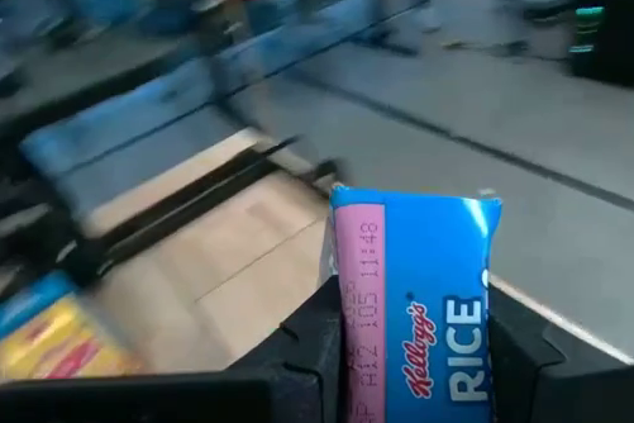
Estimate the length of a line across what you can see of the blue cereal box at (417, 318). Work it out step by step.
Actual span ≈ 2.8 cm
Edge pixels: (346, 318), (486, 318)
Span in the image = 486 - 346 = 140 px
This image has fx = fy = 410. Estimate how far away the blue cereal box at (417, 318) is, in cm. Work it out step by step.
Depth = focal length * actual span / span in the image = 410 * 2.8 / 140 = 8.2 cm
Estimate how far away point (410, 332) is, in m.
0.080
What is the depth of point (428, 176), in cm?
212.8
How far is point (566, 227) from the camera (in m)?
1.731
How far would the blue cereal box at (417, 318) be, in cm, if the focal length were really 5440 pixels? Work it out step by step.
Depth = focal length * actual span / span in the image = 5440 * 2.8 / 140 = 108.8 cm
